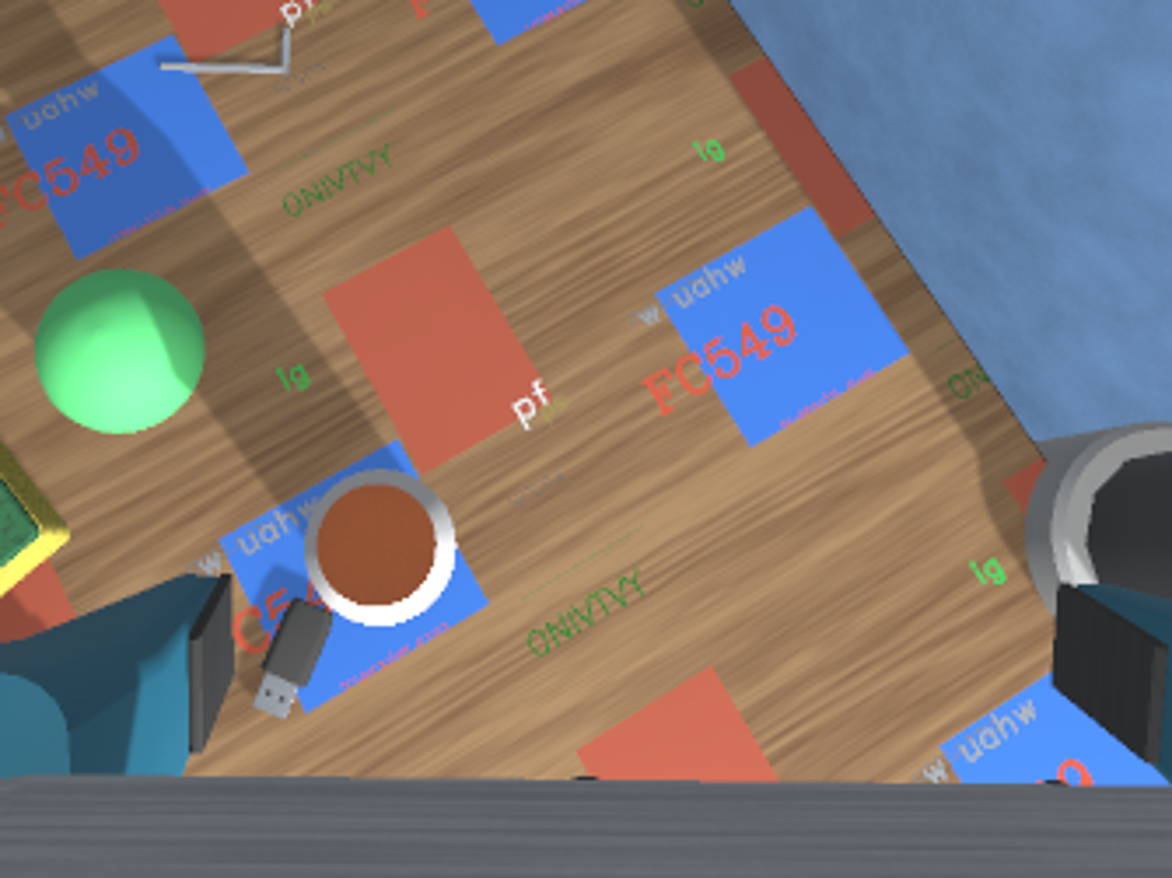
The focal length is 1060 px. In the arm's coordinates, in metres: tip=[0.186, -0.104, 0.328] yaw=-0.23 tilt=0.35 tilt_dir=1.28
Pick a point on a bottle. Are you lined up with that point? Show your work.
Bottle: at (379, 547)
Spot straight below the gripper: (494, 581)
Gap right in the picture ≈ -0.038 m
Gap up in the picture ≈ 0.011 m
Picture right, in the arm's axes = (cos(yaw), sin(yaw)) = (cos(-0.23), sin(-0.23)) = (0.974, -0.228)
Picture up, in the arm's axes = (-sin(yaw), cos(yaw)) = (0.228, 0.974)
Move = gap right × picture right + gap up × picture up = -0.038 × (0.974, -0.228) + 0.011 × (0.228, 0.974) = (-0.035, 0.019) m
Goal = tip + move = (0.186, -0.104) + (-0.035, 0.019) = (0.151, -0.085) m
Distance to move = √((-0.035)² + 0.019²) = 0.040 m
Lined up (within 0.02 m)? 0.040 ≥ 0.02, so no
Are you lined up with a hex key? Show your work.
Hex key: at (239, 68)
Spot straight below the gripper: (494, 581)
Gap right in the picture ≈ -0.101 m
Gap up in the picture ≈ 0.196 m
Picture right, in the arm's axes = (cos(yaw), sin(yaw)) = (cos(-0.23), sin(-0.23)) = (0.974, -0.228)
Picture up, in the arm's axes = (-sin(yaw), cos(yaw)) = (0.228, 0.974)
Move = gap right × picture right + gap up × picture up = -0.101 × (0.974, -0.228) + 0.196 × (0.228, 0.974) = (-0.054, 0.214) m
Goal = tip + move = (0.186, -0.104) + (-0.054, 0.214) = (0.132, 0.110) m
Distance to move = √((-0.054)² + 0.214²) = 0.221 m
Lined up (within 0.02 m)? 0.221 ≥ 0.02, so no
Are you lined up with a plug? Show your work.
Plug: at (292, 655)
Spot straight below the gripper: (494, 581)
Gap right in the picture ≈ -0.070 m
Gap up in the picture ≈ -0.025 m
Picture right, in the arm's axes = (cos(yaw), sin(yaw)) = (cos(-0.23), sin(-0.23)) = (0.974, -0.228)
Picture up, in the arm's axes = (-sin(yaw), cos(yaw)) = (0.228, 0.974)
Move = gap right × picture right + gap up × picture up = -0.070 × (0.974, -0.228) + (-0.025) × (0.228, 0.974) = (-0.074, -0.008) m
Goal = tip + move = (0.186, -0.104) + (-0.074, -0.008) = (0.112, -0.112) m
Distance to move = √((-0.074)² + (-0.008)²) = 0.074 m
Lined up (within 0.02 m)? 0.074 ≥ 0.02, so no
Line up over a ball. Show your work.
Ball: at (120, 351)
Spot straight below the gripper: (494, 581)
Gap right in the picture ≈ -0.125 m
Gap up in the picture ≈ 0.071 m
Picture right, in the arm's axes = (cos(yaw), sin(yaw)) = (cos(-0.23), sin(-0.23)) = (0.974, -0.228)
Picture up, in the arm's axes = (-sin(yaw), cos(yaw)) = (0.228, 0.974)
Move = gap right × picture right + gap up × picture up = -0.125 × (0.974, -0.228) + 0.071 × (0.228, 0.974) = (-0.106, 0.098) m
Goal = tip + move = (0.186, -0.104) + (-0.106, 0.098) = (0.080, -0.006) m
Distance to move = √((-0.106)² + 0.098²) = 0.144 m
Lined up before moving (within 0.02 m)? 0.144 ≥ 0.02, so no
